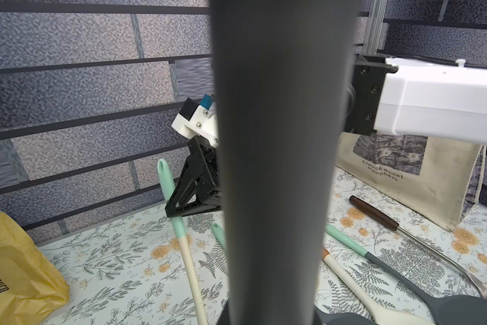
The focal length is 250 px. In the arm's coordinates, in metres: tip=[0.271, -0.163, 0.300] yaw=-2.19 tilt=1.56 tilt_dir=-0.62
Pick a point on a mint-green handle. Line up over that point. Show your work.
Mint-green handle: at (355, 245)
Going straight down, the gripper lands: below the picture
Offset right in the picture ~ 0.176 m
Offset up in the picture ~ 0.295 m
Picture right, in the arm's axes = (cos(yaw), sin(yaw)) = (cos(-2.19), sin(-2.19)) = (-0.580, -0.814)
Picture up, in the arm's axes = (-sin(yaw), cos(yaw)) = (0.814, -0.580)
Move = offset right * picture right + offset up * picture up = 0.176 * (-0.580, -0.814) + 0.295 * (0.814, -0.580) = (0.138, -0.314) m
Target = tip + move = (0.271, -0.163) + (0.138, -0.314) = (0.409, -0.477) m
Length of the move = sqrt(0.138**2 + (-0.314)**2) = 0.343 m
Lined up before the move (within 0.02 m)? 0.343 >= 0.02, so no
